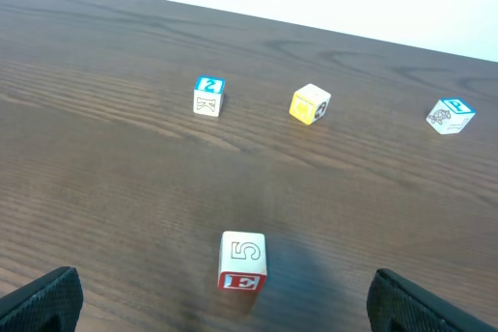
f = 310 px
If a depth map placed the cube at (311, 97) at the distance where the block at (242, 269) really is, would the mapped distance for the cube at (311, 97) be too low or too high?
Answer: Too low
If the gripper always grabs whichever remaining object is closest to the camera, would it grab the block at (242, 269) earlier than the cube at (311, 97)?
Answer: Yes
